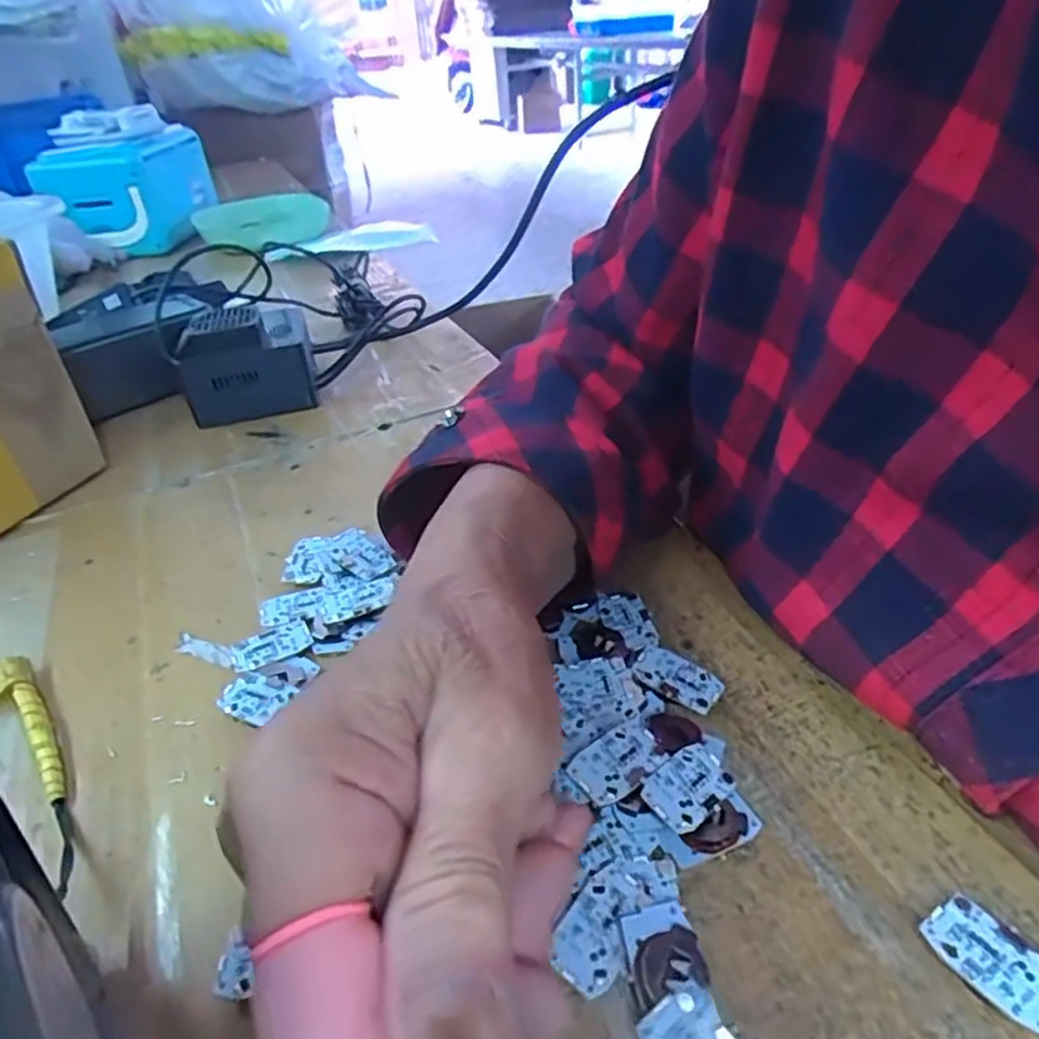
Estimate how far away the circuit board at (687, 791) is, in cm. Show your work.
Opposite edges: (651, 810), (723, 744)
Physical span ≈ 2.9 cm
Span in pixels = √((723 − 651)² + (810 − 744)²) = 98 px
Focal length ≈ 720 px
Depth = focal length × physical span / span in pixels = 720 × 2.9 / 98 = 21.3 cm
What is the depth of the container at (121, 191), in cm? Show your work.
Opposite edges: (32, 191), (205, 157)
Physical span ≈ 19.3 cm
Span in pixels = √((205 − 32)² + (191 − 157)²) = 176 px
Depth = focal length × physical span / span in pixels = 720 × 19.3 / 176 = 79.0 cm
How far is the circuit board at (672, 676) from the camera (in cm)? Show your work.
Opposite edges: (635, 658), (719, 700)
Physical span ≈ 3.3 cm
Span in pixels = √((719 − 635)² + (700 − 658)²) = 94 px
Depth = focal length × physical span / span in pixels = 720 × 3.3 / 94 = 25.3 cm
